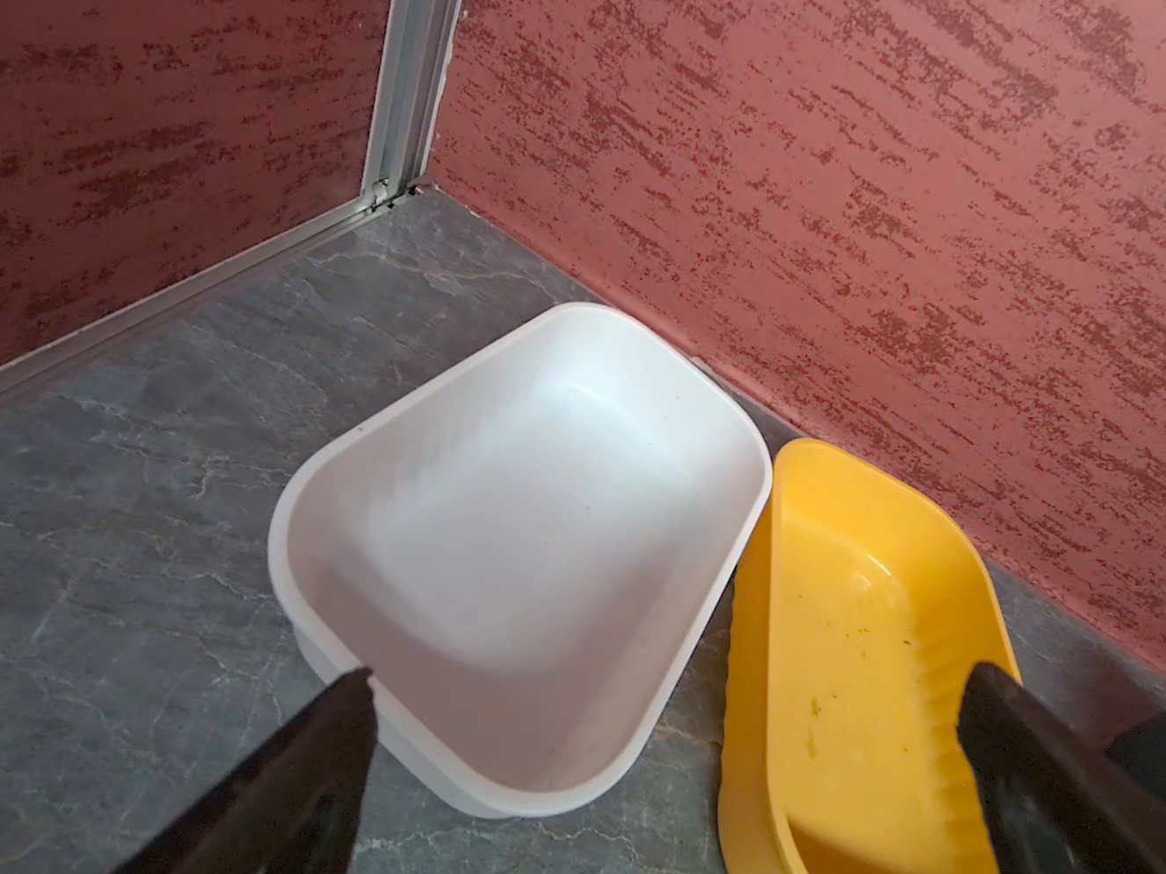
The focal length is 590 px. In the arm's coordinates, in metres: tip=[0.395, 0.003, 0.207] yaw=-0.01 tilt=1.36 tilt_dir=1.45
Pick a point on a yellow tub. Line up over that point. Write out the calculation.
Yellow tub: pixel (864, 598)
Spot straight below the gripper: below the picture
Offset right in the picture ≈ 0.250 m
Offset up in the picture ≈ 0.173 m
Picture right, in the arm's axes = (cos(yaw), sin(yaw)) = (cos(-0.01), sin(-0.01)) = (1.000, -0.010)
Picture up, in the arm's axes = (-sin(yaw), cos(yaw)) = (0.010, 1.000)
Move = offset right × picture right + offset up × picture up = 0.250 × (1.000, -0.010) + 0.173 × (0.010, 1.000) = (0.252, 0.170) m
New position = tip + move = (0.395, 0.003) + (0.252, 0.170) = (0.647, 0.173) m
Length of the move = √(0.252² + 0.170²) = 0.304 m
Lined up already (within 0.02 m)? 0.304 ≥ 0.02, so no
